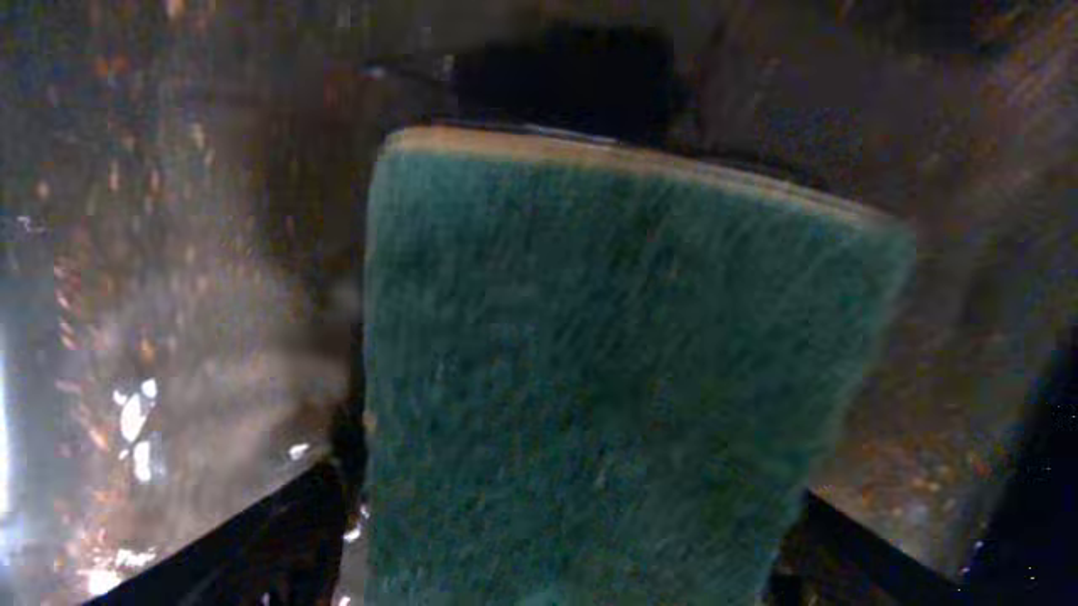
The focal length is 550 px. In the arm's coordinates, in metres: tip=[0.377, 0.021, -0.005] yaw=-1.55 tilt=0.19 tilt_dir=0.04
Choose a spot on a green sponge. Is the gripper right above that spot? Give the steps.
Green sponge: at (630, 297)
Going straight down, the gripper lands at: (538, 497)
Error right in the picture ~ 0.010 m
Error up in the picture ~ 0.043 m
Picture right, in the arm's axes = (cos(yaw), sin(yaw)) = (cos(-1.55), sin(-1.55)) = (0.021, -1.000)
Picture up, in the arm's axes = (-sin(yaw), cos(yaw)) = (1.000, 0.021)
Move = error right * picture right + error up * picture up = 0.010 * (0.021, -1.000) + 0.043 * (1.000, 0.021) = (0.043, -0.009) m
Target = tip + move = (0.377, 0.021) + (0.043, -0.009) = (0.420, 0.012) m
Length of the move = sqrt(0.043**2 + (-0.009)**2) = 0.044 m
Lined up (within 0.02 m)? 0.044 >= 0.02, so no
